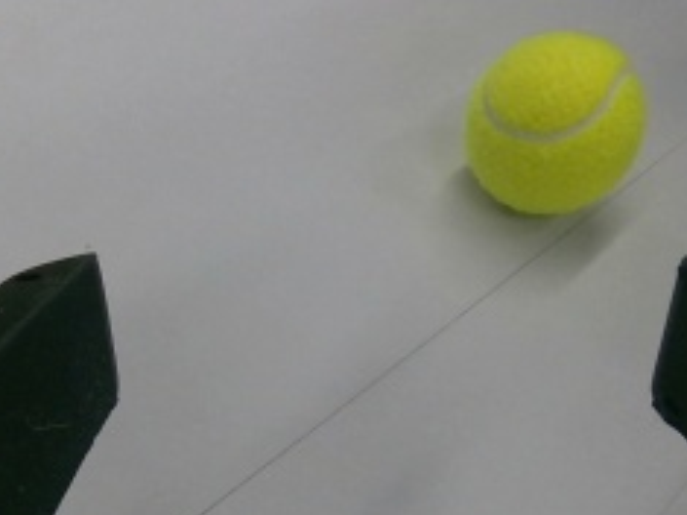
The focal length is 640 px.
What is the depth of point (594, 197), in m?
0.237
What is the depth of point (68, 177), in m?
0.253
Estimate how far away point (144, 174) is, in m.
0.258
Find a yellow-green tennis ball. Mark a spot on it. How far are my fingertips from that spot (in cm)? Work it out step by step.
Where the fingertips would meet: at (373, 315), depth ≈ 10.8 cm
Yellow-green tennis ball: at (556, 100), depth ≈ 21.3 cm
Ahead = object depth - fingertip depth = 21.3 - 10.8 = 10.5 cm
Right of the fingertips ≈ 6.7 cm
Down from the fingertips ≈ -7.7 cm
Total distance = √(ahead² + right² + down²) = √(10.5² + 6.7² + (-7.7)²) = 14.6 cm
